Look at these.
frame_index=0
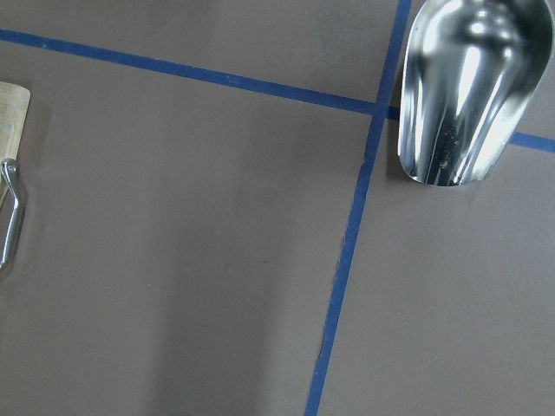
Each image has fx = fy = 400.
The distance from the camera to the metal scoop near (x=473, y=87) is 28.8 centimeters.
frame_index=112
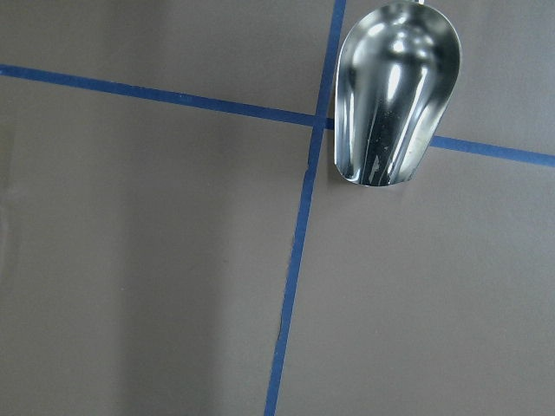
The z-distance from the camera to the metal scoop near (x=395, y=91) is 33.0 centimeters.
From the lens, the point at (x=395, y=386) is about 37.0 centimeters away.
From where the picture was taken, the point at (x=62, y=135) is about 35.7 centimeters away.
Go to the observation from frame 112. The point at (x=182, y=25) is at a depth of 35.3 centimeters.
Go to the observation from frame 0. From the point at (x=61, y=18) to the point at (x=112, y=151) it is 12.3 centimeters.
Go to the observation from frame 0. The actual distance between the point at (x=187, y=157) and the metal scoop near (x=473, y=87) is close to 22.3 centimeters.
